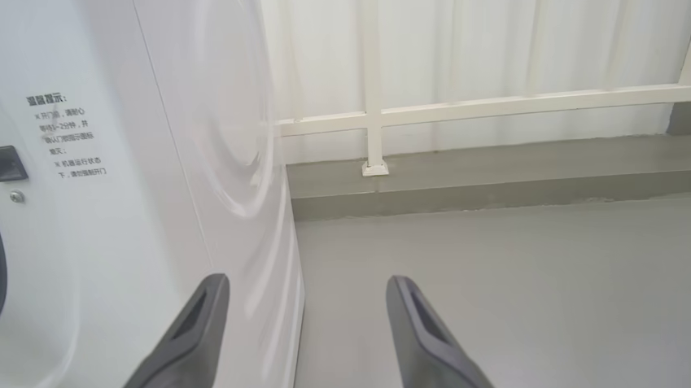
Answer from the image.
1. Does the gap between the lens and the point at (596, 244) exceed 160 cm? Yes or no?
No
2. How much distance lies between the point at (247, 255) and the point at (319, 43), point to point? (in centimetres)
74.7 cm
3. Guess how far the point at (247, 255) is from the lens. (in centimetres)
38.4 cm
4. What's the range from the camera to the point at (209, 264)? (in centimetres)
28.7 cm
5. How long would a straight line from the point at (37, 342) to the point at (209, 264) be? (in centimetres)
15.9 cm
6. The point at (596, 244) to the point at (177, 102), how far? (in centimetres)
86.9 cm
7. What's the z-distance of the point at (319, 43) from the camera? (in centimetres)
99.9 cm
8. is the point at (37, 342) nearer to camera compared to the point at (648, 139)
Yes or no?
Yes
